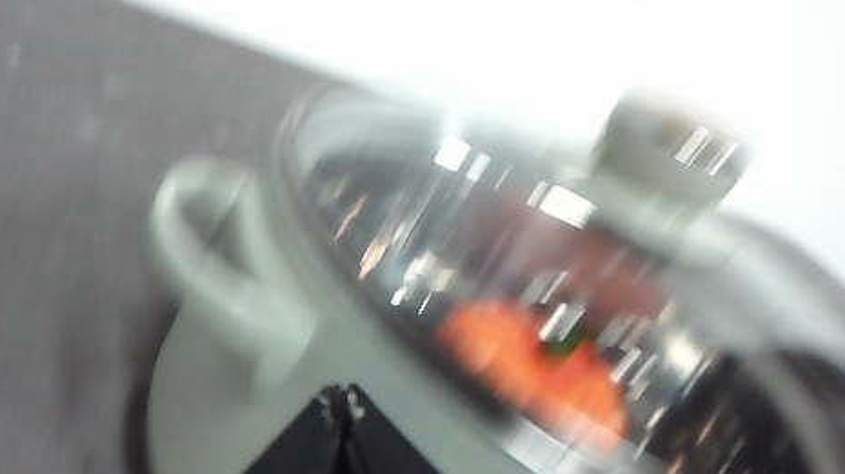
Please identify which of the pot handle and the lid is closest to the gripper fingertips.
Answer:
the pot handle
